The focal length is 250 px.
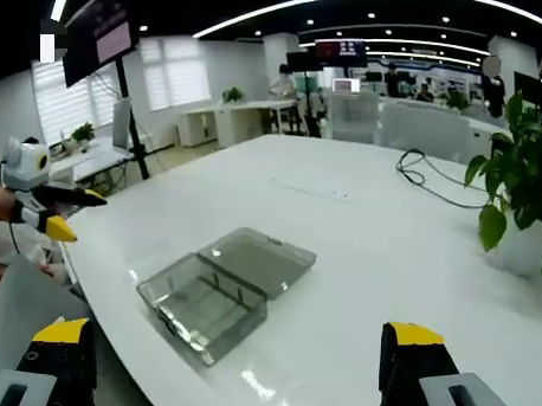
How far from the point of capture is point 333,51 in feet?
7.752

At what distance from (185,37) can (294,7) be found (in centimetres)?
246.2

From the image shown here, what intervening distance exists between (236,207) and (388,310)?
430 millimetres

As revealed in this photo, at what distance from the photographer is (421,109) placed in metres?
0.963

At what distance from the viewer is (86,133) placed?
8.437 ft

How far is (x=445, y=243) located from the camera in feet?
1.357

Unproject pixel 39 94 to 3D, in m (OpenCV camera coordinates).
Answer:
(-4.081, -2.101, 2.750)

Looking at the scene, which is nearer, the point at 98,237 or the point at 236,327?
the point at 236,327

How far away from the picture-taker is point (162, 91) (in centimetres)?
449.8

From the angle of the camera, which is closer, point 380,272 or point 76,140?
point 380,272

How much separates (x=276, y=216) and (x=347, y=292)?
0.266 m

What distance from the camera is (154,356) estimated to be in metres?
0.251

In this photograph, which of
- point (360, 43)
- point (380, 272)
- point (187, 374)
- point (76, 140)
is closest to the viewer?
point (187, 374)

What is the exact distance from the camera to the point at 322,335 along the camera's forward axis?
281mm

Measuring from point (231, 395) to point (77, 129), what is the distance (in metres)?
3.602

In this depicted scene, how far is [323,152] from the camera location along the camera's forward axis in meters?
1.008

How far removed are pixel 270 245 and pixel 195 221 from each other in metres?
0.229

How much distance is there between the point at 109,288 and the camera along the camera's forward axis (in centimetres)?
36.4

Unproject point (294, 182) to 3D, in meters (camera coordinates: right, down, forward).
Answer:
(0.068, -0.059, 0.730)

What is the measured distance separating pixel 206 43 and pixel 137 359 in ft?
20.463

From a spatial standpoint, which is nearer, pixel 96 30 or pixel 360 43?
pixel 96 30

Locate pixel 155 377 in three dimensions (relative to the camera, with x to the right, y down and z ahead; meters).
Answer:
(-0.132, 0.210, 0.224)

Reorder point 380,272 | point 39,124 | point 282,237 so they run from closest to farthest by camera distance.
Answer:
point 380,272
point 282,237
point 39,124
